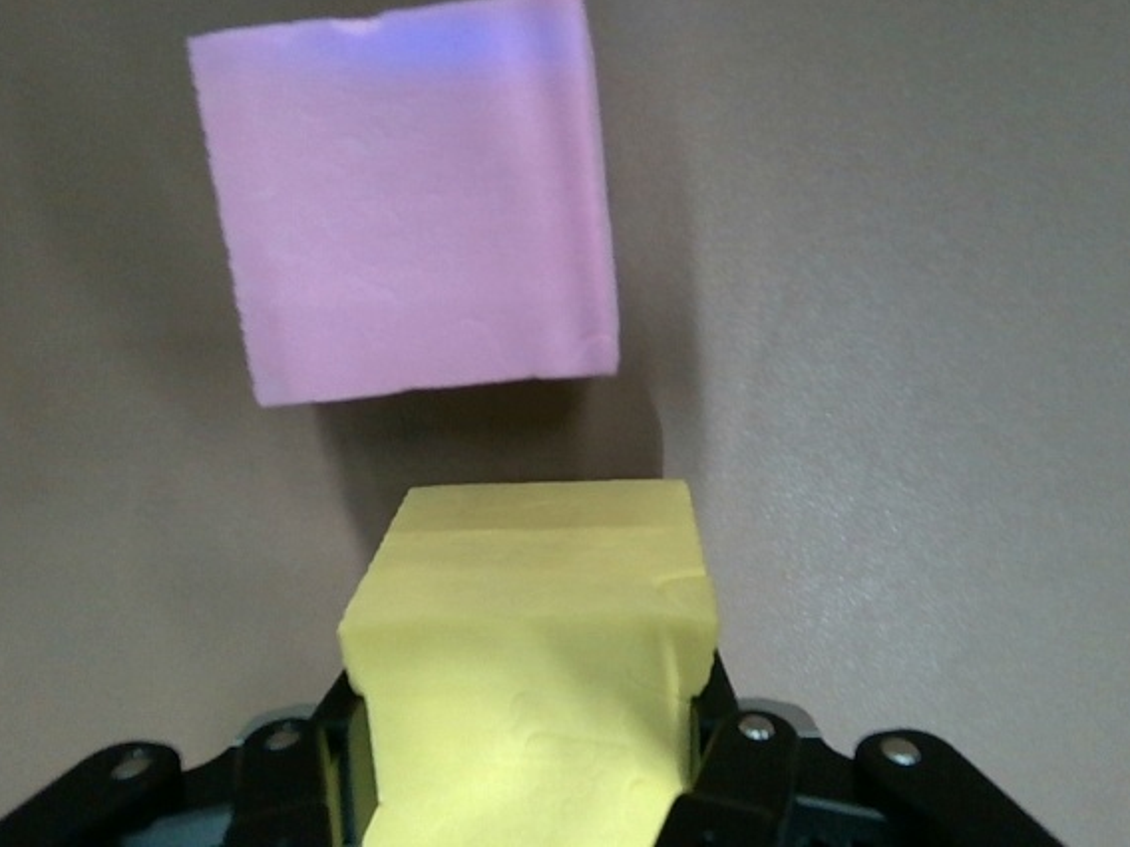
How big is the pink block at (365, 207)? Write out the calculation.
Physical size ≈ 6.3 cm
Edge pixels: (223, 226), (602, 177)
Apparent size = √((602 - 223)² + (226 - 177)²) = 382 px
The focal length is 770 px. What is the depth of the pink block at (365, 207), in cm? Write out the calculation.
Distance = focal length · physical size / apparent size = 770 · 6.3 / 382 = 12.7 cm
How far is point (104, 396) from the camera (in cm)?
19.3
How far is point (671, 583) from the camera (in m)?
0.132
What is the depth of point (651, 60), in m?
0.170
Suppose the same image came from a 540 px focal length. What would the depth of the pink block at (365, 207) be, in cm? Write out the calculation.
Distance = focal length · physical size / apparent size = 540 · 6.3 / 382 = 8.9 cm
